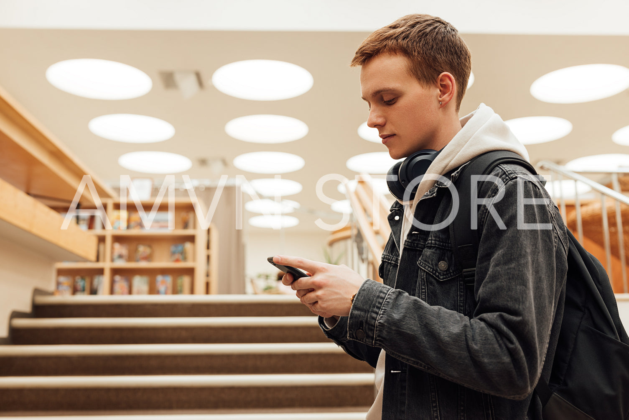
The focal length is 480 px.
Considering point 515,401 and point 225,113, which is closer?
point 515,401

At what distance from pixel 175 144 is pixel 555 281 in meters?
8.09

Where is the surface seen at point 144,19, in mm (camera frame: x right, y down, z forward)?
(-1686, -1896, 4762)

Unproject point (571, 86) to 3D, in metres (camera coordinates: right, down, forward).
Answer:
(3.48, -1.67, 6.50)

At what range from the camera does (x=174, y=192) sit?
7.71 m

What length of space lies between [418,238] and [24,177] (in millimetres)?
3083

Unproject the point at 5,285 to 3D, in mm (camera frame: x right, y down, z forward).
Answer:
(-1871, 456, 2898)

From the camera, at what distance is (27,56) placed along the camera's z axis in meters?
5.33

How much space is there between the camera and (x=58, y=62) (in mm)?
5641

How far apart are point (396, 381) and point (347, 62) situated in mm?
5068

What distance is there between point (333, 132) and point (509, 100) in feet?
8.74

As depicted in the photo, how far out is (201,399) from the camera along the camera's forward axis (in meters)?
2.53

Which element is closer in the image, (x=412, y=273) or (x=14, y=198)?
(x=412, y=273)

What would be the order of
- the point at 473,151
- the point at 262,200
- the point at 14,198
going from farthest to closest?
1. the point at 262,200
2. the point at 14,198
3. the point at 473,151

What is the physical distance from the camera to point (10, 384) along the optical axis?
2.45 meters

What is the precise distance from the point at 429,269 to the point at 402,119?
0.27m

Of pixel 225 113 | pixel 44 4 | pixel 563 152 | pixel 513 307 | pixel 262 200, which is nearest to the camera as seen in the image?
pixel 513 307

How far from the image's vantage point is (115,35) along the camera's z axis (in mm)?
4879

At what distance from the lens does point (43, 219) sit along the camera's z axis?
2.78 meters

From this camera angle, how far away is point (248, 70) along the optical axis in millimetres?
6207

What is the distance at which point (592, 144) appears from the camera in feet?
27.1

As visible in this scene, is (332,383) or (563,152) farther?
(563,152)

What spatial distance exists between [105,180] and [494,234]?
375 inches
